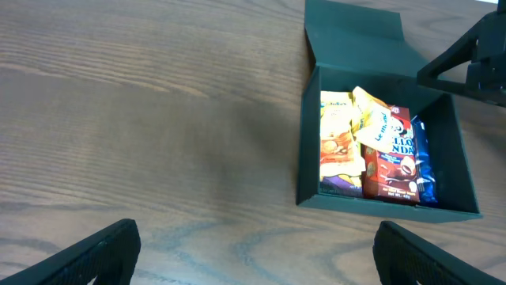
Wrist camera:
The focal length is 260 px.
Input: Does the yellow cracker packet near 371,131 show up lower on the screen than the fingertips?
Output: No.
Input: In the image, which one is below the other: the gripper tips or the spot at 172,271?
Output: The spot at 172,271.
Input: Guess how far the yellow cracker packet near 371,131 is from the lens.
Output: Approximately 341 mm.
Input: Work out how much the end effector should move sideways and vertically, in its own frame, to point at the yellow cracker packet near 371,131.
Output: 156 mm to the right / 64 mm down.
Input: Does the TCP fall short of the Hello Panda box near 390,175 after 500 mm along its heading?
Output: No.
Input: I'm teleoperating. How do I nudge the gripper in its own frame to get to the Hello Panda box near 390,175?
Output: 176 mm to the right / 111 mm down / 209 mm forward.
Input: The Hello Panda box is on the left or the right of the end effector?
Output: Right.
